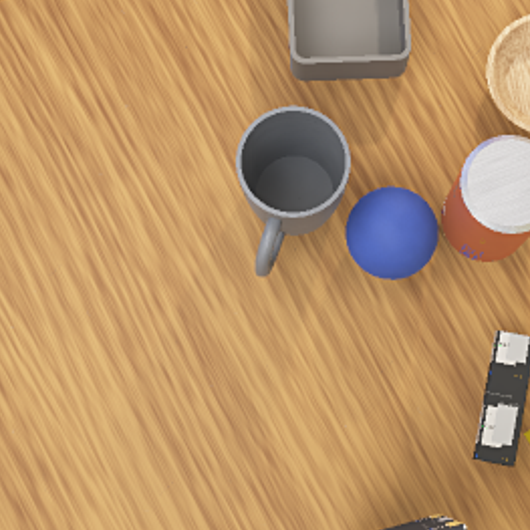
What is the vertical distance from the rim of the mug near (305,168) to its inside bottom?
~98 mm
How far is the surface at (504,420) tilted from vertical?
~90 degrees
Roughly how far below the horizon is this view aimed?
~81 degrees
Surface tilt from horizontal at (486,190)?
~0 degrees
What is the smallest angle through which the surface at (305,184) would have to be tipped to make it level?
~0 degrees
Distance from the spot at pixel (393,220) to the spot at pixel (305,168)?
~103 mm
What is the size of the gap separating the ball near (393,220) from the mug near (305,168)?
~10 mm
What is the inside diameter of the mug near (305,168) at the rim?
~70 mm
